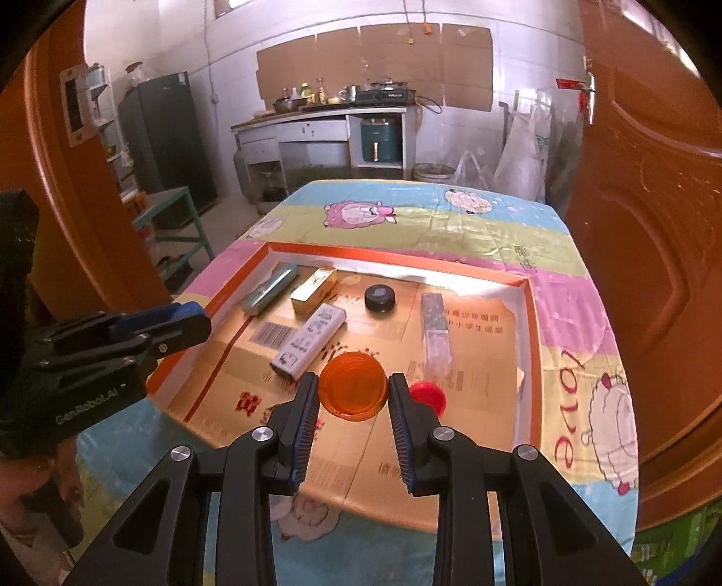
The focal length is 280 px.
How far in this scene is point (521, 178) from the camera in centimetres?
103.1

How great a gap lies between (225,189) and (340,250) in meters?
2.83

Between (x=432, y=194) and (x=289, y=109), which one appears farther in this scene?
(x=289, y=109)

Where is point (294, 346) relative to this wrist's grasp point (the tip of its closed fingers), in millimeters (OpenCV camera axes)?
(-51, -6, 93)

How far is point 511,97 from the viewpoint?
1233 millimetres

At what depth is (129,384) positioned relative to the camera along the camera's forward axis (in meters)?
0.08

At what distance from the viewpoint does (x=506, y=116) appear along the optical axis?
1319mm

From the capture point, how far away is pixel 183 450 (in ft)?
0.21

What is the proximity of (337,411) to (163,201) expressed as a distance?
1.58 meters

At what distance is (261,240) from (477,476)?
409 mm

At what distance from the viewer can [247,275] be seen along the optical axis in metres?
0.30

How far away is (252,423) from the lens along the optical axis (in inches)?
7.60

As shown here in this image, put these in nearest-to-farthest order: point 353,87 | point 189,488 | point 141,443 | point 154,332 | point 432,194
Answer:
point 189,488, point 154,332, point 141,443, point 432,194, point 353,87

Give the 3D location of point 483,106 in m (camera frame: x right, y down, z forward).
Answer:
(0.858, -1.362, 1.354)

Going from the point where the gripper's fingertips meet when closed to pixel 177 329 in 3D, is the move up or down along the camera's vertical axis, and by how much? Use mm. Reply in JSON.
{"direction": "up", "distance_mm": 25}

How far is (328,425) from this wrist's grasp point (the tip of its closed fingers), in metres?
0.08

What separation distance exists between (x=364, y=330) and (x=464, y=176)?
1.12 m

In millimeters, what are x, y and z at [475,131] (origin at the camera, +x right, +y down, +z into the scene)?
(805, -1194, 1468)

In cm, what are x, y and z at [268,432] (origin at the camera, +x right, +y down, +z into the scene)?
(-2.8, 3.9, 7.9)

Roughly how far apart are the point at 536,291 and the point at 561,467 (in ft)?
0.64

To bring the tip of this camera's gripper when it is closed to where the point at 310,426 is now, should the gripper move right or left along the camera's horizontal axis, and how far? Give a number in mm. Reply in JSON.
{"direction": "left", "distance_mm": 18}

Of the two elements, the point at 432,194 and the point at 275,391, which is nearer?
the point at 275,391

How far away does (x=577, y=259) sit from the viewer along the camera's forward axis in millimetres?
310

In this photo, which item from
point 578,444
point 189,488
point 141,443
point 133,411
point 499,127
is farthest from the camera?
point 499,127

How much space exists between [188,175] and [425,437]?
9.304 ft

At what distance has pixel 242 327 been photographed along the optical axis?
260mm

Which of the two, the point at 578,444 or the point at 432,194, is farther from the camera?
the point at 432,194
